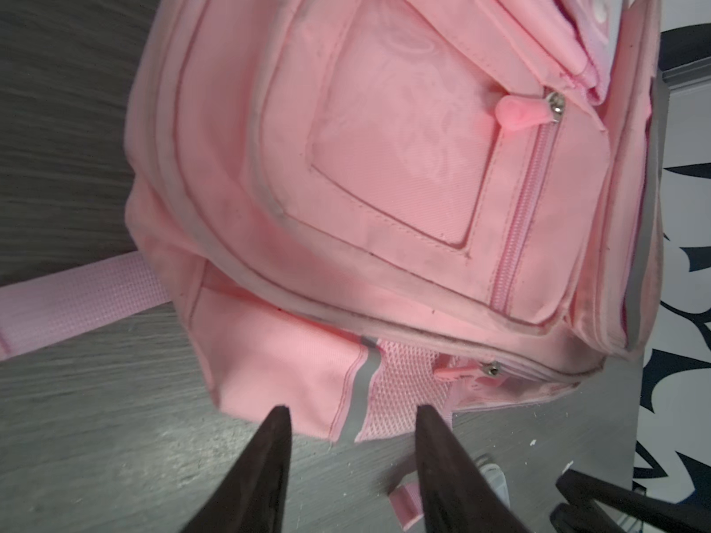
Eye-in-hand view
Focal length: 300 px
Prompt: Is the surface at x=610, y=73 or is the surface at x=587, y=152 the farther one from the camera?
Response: surface at x=610, y=73

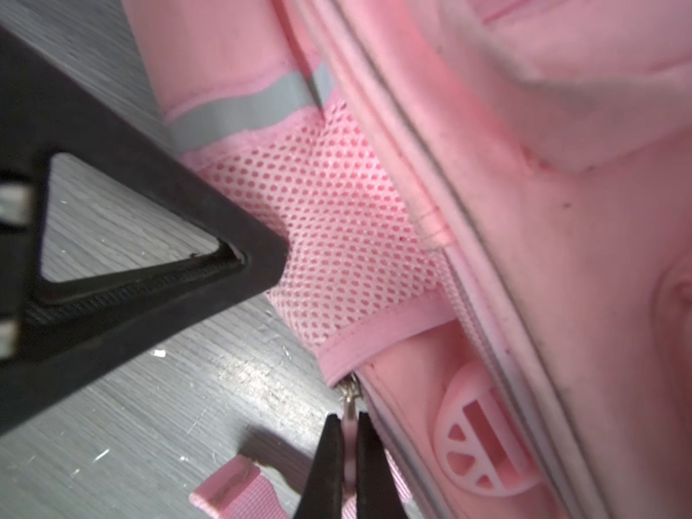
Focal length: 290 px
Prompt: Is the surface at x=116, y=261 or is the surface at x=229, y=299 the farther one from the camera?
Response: surface at x=116, y=261

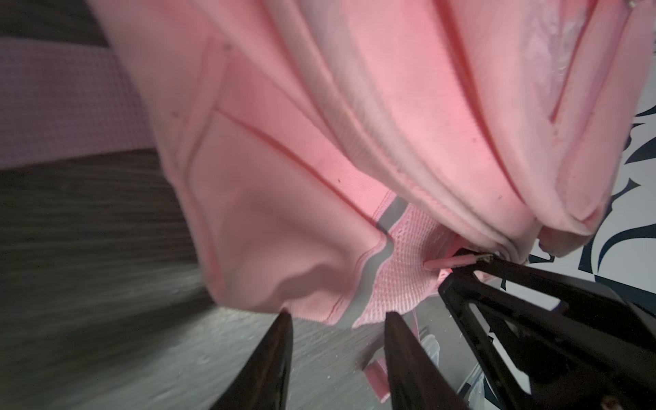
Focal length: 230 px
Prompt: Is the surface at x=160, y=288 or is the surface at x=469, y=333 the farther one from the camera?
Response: surface at x=469, y=333

